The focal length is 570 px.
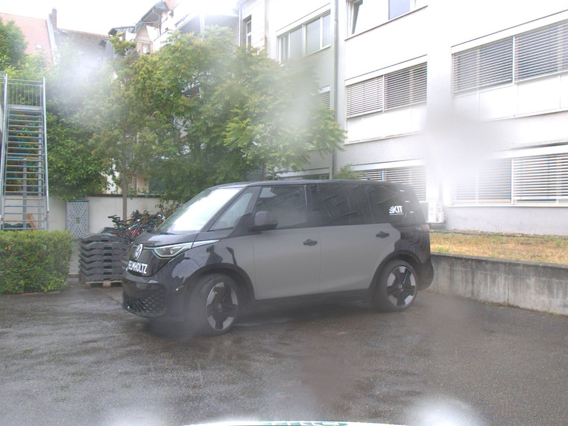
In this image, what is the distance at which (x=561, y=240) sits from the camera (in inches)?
493

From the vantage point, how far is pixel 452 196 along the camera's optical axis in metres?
17.2

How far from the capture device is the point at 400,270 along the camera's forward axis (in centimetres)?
853

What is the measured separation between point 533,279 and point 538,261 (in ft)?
0.83

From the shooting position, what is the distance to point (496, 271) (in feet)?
29.7

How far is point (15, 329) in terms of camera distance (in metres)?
9.71

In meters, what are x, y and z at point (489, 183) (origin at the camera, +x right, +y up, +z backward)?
(6.83, 0.93, -19.16)

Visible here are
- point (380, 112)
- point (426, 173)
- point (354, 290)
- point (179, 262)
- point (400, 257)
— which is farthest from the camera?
point (380, 112)

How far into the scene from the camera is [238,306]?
7.31 meters

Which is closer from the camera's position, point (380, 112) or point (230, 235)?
point (230, 235)

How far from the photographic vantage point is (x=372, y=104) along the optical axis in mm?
20272

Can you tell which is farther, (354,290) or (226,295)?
(354,290)

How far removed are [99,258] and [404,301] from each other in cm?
570

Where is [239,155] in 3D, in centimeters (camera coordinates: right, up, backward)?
(-156, 192, -2001)

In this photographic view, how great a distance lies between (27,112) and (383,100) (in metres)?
12.5

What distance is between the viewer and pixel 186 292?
23.6 ft

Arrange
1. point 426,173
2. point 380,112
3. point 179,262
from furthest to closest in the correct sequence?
1. point 380,112
2. point 426,173
3. point 179,262

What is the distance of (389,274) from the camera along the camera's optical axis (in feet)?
27.6

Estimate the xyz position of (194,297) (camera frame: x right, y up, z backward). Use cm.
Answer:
(-110, -98, -698)

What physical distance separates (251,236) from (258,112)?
11.9 meters

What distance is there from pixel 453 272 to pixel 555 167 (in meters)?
6.20

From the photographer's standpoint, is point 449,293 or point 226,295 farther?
point 449,293

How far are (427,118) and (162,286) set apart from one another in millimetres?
13006
